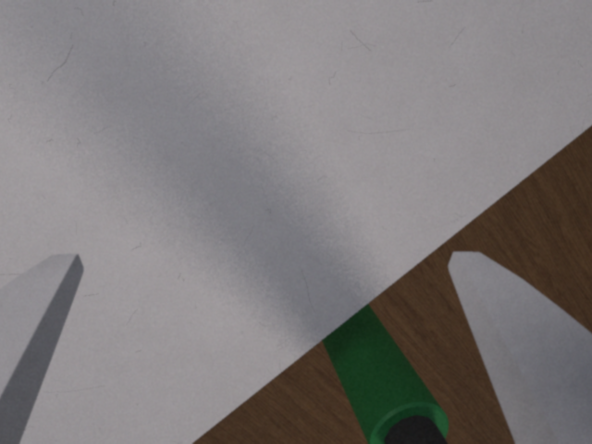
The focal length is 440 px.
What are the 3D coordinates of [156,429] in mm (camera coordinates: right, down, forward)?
(-139, 207, 428)

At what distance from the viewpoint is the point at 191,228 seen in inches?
14.26

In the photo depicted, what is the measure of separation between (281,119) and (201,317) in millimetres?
190

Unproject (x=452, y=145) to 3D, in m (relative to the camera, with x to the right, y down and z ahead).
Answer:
(0.135, -0.066, 0.387)

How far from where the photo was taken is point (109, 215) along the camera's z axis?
343 mm

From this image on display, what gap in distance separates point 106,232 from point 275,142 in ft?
0.510

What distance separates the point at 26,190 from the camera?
322mm

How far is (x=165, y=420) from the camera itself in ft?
1.397

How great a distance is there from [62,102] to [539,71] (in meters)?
0.383

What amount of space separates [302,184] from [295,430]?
50.38 inches

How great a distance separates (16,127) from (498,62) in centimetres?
37.9

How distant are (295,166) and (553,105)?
9.18 inches

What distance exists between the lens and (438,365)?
146.1 centimetres

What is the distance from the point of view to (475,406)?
1566mm

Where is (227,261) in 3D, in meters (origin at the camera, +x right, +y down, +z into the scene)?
(-0.061, 0.034, 0.380)

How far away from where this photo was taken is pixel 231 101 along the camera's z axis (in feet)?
1.093

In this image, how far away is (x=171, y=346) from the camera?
0.398 meters

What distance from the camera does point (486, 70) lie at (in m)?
0.370
